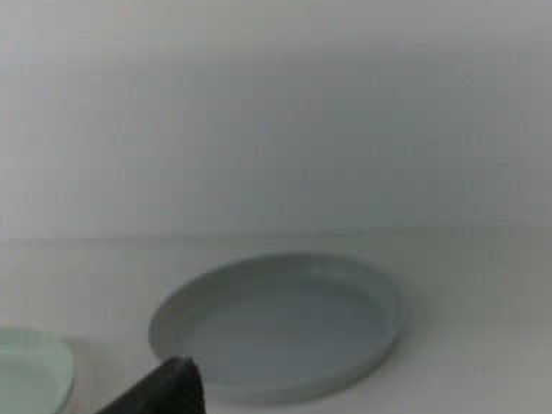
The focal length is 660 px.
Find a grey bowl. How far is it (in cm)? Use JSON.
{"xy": [281, 324], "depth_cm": 49.6}
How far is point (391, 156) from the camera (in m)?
0.635
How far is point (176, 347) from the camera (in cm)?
46.8
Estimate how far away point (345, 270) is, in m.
0.554
